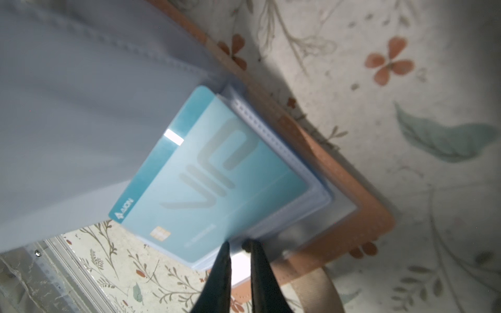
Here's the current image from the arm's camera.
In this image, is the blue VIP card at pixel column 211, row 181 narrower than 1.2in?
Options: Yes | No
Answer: No
